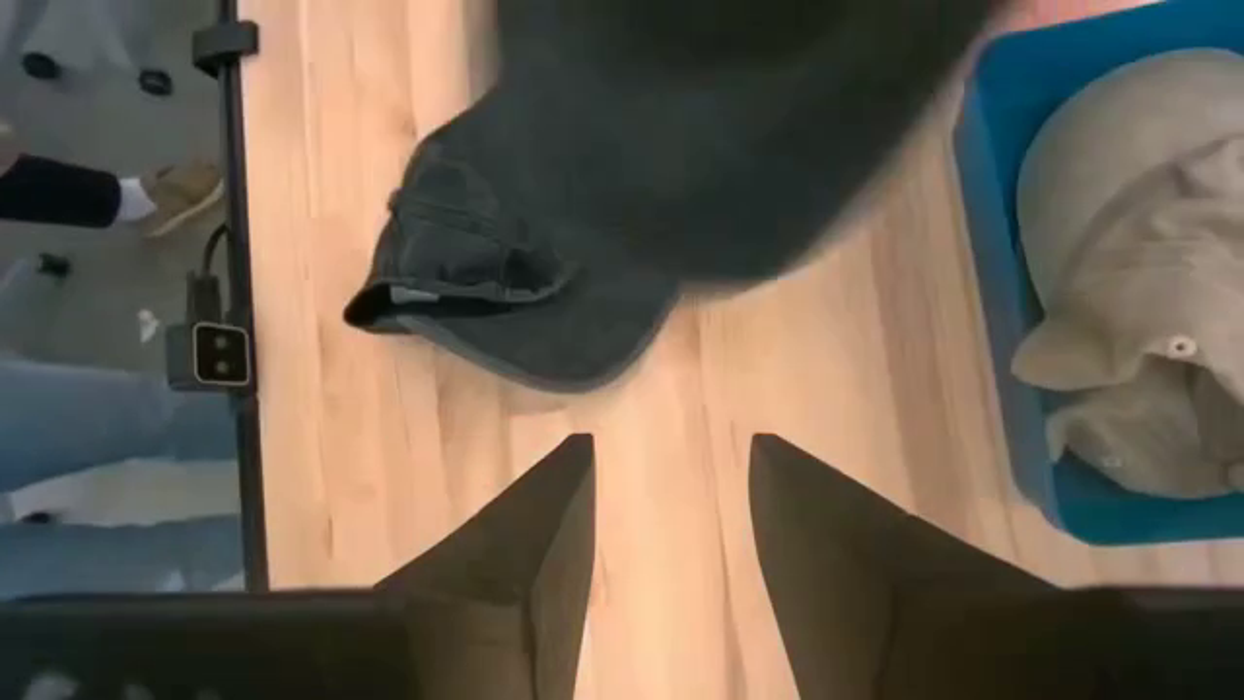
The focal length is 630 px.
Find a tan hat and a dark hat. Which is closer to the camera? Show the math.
Tan hat: pixel (1130, 195), depth ≈ 28.8 cm
Dark hat: pixel (547, 317), depth ≈ 40.8 cm
Comparison: 28.8 < 40.8
Closer to the camera: tan hat
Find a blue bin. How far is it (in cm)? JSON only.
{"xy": [1038, 65], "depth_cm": 33.3}
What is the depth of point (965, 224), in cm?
37.5
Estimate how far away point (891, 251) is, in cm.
38.4
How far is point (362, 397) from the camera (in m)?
0.458
